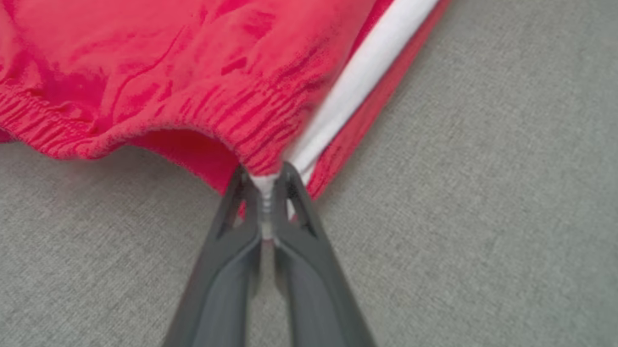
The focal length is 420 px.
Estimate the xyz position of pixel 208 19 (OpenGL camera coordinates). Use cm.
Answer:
(-5.0, 7.7, -20.0)

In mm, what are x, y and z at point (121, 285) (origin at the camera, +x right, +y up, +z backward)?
(-69, -41, -150)

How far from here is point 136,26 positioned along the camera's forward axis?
20.1 cm

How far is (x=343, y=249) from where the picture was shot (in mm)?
167

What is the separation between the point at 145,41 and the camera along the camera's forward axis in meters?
0.196

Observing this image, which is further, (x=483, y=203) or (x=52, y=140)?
(x=483, y=203)

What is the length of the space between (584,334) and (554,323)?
0.036 feet

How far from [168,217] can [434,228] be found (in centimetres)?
10.8

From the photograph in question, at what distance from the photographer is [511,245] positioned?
6.95 inches

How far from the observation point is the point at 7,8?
7.81 inches

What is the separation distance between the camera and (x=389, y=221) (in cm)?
17.5

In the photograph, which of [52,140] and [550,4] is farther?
[550,4]

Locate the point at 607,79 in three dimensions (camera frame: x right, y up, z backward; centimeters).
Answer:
(16.0, 5.1, -23.0)

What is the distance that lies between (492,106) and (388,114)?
0.178 ft

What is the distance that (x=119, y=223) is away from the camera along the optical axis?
161 millimetres

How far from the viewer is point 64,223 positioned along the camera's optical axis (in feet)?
0.522

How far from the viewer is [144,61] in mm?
185

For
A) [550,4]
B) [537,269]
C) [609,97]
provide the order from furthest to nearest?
[550,4], [609,97], [537,269]

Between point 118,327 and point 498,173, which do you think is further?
point 498,173

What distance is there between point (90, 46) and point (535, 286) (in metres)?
0.218

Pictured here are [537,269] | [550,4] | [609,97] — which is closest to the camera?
[537,269]

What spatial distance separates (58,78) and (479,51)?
0.214 metres
